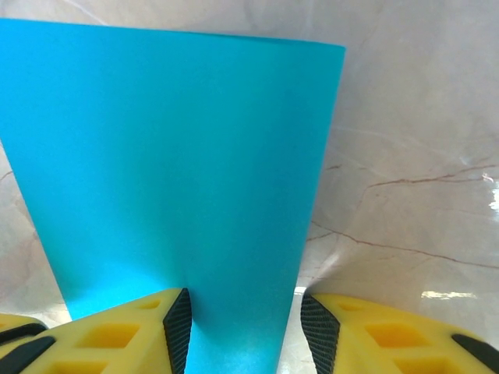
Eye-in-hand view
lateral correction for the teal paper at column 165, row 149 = left
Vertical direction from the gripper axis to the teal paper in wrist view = up
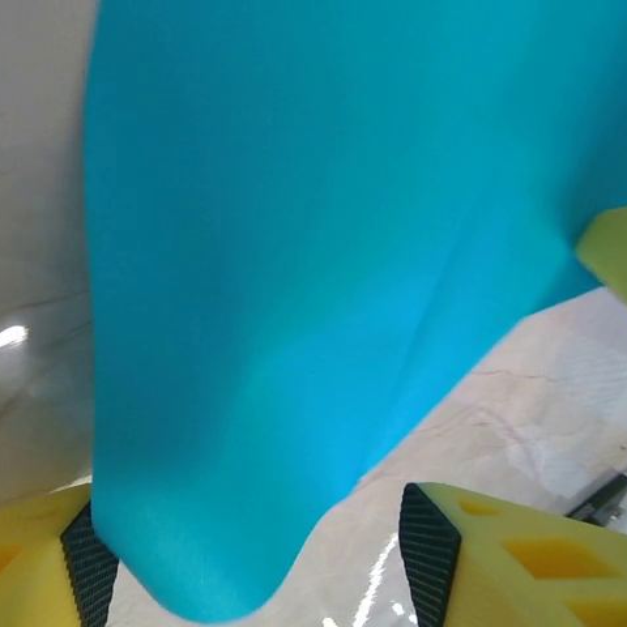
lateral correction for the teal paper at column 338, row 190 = right
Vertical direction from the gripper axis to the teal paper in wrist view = up
